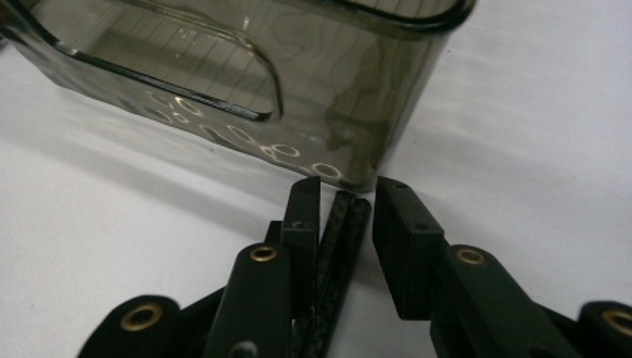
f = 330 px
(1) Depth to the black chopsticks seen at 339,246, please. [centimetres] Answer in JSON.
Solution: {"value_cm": 9.4}
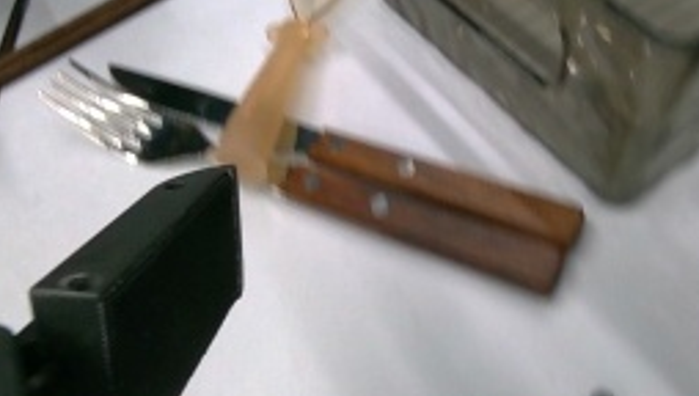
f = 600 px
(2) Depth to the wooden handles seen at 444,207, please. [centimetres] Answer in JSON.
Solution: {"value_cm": 19.6}
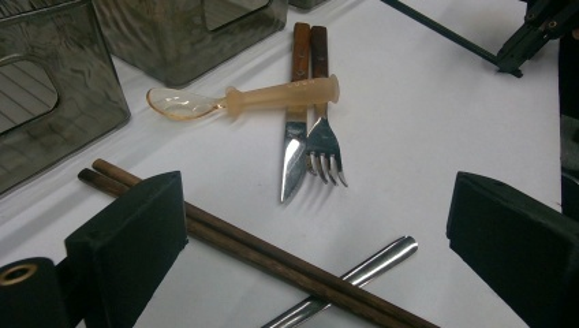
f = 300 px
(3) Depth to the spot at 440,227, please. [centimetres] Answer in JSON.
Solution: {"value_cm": 16.9}
